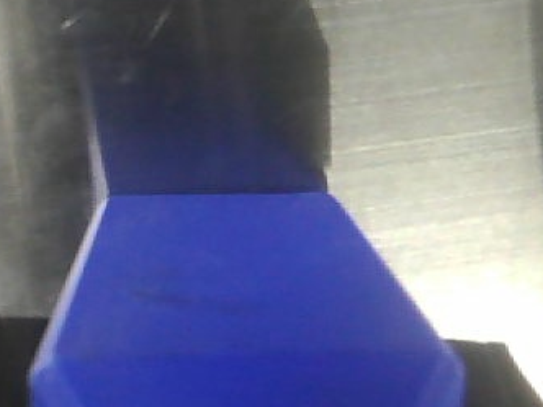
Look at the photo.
**Depth reading at point x=133, y=170? Tell me briefly.**
The photo places point x=133, y=170 at a depth of 14.8 centimeters.

**Distance of point x=260, y=283 from the lens? Use a full sentence.**
Relative to the camera, point x=260, y=283 sits at a depth of 10.2 centimeters.

**Looking at this photo, what's the depth of point x=224, y=224? Tell me briefly.**
From the lens, point x=224, y=224 is about 12.7 centimeters away.

